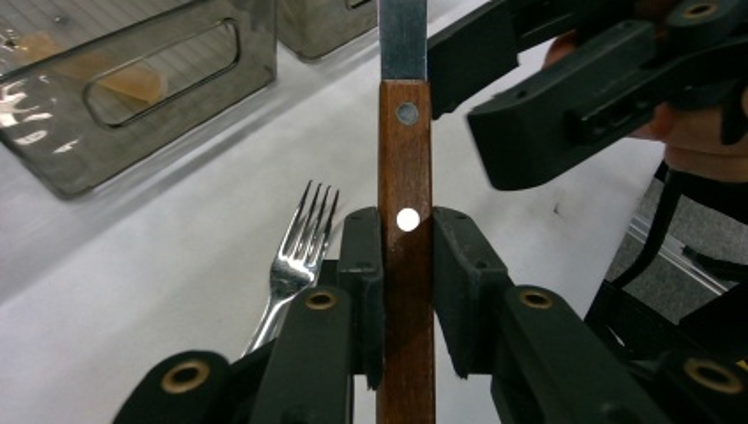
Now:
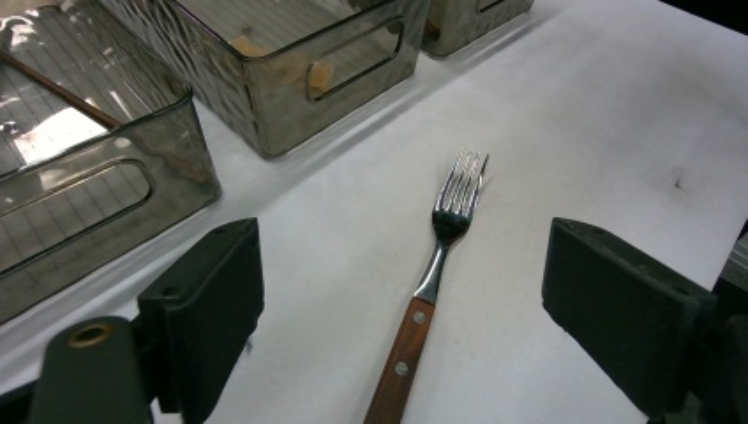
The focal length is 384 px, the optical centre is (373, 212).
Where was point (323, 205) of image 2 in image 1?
[134, 259]
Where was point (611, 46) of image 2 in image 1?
hidden
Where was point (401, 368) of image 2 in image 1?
out of view
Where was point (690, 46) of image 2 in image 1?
hidden
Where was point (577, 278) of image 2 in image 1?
on the gripper
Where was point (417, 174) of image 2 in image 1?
[261, 210]
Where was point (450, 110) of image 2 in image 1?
[314, 126]
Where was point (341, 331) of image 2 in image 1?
out of view
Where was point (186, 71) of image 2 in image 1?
out of view
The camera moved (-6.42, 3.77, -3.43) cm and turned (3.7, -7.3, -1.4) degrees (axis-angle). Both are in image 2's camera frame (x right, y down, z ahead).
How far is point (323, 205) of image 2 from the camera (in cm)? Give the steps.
Same point in image 1: (134, 259)
Lens distortion: small
Corrected for the turn = (134, 259) rotated by (-3.7, 7.3, 1.4) degrees = (194, 275)
Parallax in x = 194 - 323 = -129 px
Pixels from centre = 194 - 373 = -179 px
Depth = (focal length × move right - pixels from centre × move ahead) / parallax = (384 × (-6.42) - (-179) × (-3.43)) / (-129) = (-2465.28 - 613.97) / (-129) = -3079.25 / (-129) = 23.9 cm
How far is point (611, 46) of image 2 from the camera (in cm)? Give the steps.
Same point in image 1: hidden, so can't triangulate
Depth ≈ 36.7 cm
